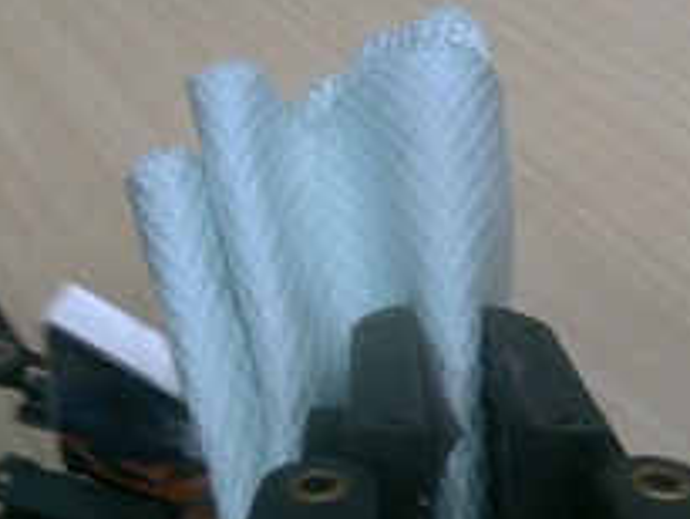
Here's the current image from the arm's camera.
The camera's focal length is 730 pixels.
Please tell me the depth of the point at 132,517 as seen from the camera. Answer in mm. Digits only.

154

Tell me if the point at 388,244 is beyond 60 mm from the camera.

Yes.

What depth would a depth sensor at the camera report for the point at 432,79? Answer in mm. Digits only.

102

